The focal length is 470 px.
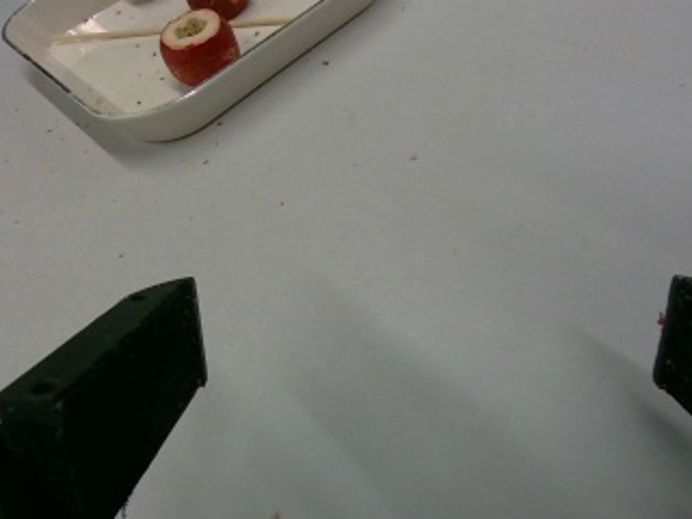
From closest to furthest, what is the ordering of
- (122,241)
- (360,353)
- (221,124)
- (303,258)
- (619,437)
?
(619,437)
(360,353)
(303,258)
(122,241)
(221,124)

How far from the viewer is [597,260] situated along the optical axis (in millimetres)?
119

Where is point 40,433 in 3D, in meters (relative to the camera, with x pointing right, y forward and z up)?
(-0.036, 0.058, -0.021)

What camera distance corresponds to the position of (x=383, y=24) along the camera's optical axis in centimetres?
20.4

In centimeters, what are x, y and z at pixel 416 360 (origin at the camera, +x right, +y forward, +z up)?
(1.8, 11.6, -2.5)

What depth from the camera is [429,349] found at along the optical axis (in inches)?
4.62

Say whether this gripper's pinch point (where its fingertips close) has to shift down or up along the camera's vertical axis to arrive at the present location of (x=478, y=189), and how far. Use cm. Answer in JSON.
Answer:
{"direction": "up", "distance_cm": 2.8}

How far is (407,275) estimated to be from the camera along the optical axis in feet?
0.429

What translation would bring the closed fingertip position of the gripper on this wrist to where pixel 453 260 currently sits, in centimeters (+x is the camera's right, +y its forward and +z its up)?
(1.2, 1.9, 0.6)

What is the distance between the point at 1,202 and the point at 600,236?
0.704 ft

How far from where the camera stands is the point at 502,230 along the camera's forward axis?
5.19 inches

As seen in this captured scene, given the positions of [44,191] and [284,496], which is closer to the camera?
[284,496]

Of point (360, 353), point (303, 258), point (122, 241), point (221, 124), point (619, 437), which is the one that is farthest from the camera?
point (221, 124)

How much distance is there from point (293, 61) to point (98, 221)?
0.100m

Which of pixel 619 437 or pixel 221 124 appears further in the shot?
pixel 221 124

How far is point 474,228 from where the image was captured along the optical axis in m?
0.134

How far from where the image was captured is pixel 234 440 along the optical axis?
0.116m

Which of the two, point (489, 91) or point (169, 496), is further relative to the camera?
point (489, 91)

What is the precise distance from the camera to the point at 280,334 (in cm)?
13.0

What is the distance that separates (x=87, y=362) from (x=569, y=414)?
0.307 feet

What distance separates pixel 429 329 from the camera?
120 millimetres

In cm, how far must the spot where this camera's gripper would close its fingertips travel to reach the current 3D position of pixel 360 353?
2.5

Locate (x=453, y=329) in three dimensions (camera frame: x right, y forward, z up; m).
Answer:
(0.027, 0.118, -0.018)

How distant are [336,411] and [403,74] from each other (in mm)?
131

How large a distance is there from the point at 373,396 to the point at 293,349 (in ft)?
0.085

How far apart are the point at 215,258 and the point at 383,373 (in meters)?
0.067

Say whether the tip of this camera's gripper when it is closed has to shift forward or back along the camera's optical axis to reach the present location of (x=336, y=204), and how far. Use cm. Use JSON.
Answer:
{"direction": "forward", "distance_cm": 4.1}
